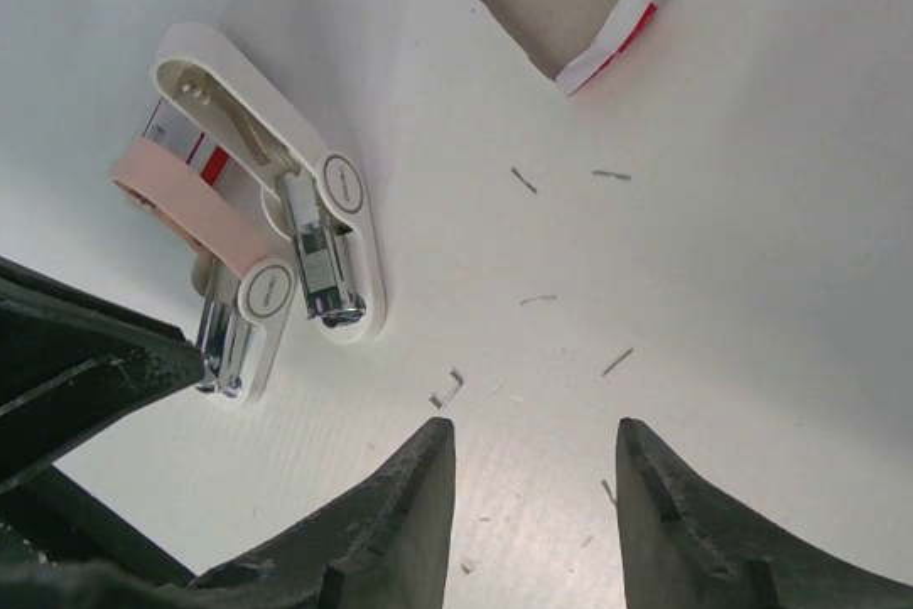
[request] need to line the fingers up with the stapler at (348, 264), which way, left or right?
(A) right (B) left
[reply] (B)
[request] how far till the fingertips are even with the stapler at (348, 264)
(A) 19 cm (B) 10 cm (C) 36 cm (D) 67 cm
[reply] (B)
